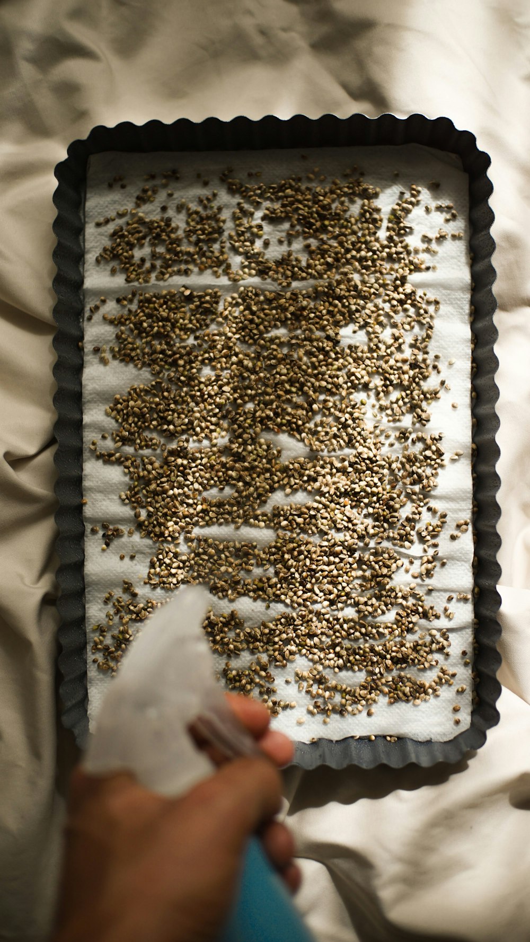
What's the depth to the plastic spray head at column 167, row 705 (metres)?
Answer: 0.264 metres.
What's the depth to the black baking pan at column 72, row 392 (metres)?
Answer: 0.408 metres.
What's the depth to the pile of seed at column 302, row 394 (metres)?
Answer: 0.412 metres.
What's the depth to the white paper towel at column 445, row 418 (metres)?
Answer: 0.411 metres.
